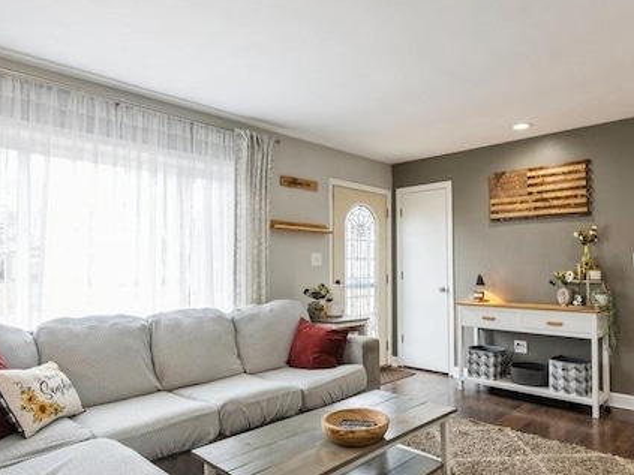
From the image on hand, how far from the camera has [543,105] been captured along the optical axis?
132 inches

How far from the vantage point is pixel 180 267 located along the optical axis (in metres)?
3.42

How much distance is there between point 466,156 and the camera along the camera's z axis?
186 inches

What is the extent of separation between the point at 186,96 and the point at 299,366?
2182 mm

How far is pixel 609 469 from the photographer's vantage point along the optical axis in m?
2.38

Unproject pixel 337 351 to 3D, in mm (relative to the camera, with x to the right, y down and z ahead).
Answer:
(168, 875, 3363)

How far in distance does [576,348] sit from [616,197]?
4.45 ft

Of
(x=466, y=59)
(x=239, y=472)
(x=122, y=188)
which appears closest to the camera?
(x=239, y=472)

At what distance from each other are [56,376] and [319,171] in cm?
298

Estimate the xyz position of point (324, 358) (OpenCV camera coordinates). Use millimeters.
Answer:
(63, 912, 3293)

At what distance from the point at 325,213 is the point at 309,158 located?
58 centimetres

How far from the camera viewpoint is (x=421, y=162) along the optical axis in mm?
5144

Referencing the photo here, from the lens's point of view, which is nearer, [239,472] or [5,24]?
[239,472]

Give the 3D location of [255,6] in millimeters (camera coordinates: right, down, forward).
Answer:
(-287, -1104, 2205)

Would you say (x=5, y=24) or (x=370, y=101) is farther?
(x=370, y=101)

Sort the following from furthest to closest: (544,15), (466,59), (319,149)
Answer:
(319,149) → (466,59) → (544,15)

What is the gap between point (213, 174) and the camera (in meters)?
3.67

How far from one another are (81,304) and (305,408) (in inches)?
62.3

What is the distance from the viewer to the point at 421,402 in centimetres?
246

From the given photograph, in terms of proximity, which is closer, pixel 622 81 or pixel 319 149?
pixel 622 81

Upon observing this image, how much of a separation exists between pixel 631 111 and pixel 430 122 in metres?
1.57

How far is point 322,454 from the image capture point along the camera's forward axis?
185cm

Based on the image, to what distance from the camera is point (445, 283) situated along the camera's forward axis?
4829 millimetres
